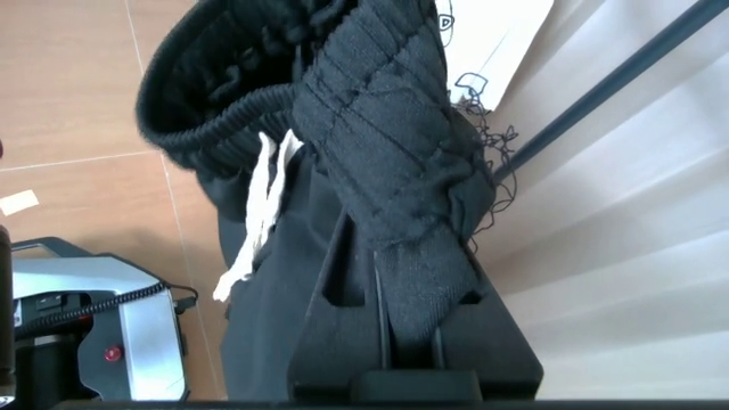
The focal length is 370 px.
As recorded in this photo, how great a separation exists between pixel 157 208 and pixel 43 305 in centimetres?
43.2

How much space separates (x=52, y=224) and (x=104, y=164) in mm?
227

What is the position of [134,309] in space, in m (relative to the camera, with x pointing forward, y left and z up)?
(0.815, 0.503, -0.226)

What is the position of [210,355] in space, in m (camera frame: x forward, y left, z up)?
(1.032, 0.424, -0.417)

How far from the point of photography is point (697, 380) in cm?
69.9

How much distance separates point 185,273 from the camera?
110.1cm

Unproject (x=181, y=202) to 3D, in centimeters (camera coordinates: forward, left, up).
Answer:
(118.6, 57.8, 1.7)

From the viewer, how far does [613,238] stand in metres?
0.806

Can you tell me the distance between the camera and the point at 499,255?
1140 mm

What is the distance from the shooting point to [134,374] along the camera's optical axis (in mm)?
760

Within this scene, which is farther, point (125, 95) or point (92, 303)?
point (125, 95)

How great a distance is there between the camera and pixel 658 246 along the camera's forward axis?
2.355 ft

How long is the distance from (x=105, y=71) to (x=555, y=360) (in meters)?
1.710

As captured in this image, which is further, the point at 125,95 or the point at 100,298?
the point at 125,95

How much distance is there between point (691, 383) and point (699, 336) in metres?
0.105

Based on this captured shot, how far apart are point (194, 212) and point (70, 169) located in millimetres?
381

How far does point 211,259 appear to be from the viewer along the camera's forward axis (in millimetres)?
1143

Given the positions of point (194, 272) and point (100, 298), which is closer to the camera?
point (100, 298)

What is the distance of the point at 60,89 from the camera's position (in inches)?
47.05

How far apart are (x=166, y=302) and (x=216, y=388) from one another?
327 mm

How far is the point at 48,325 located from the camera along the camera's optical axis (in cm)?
76.9
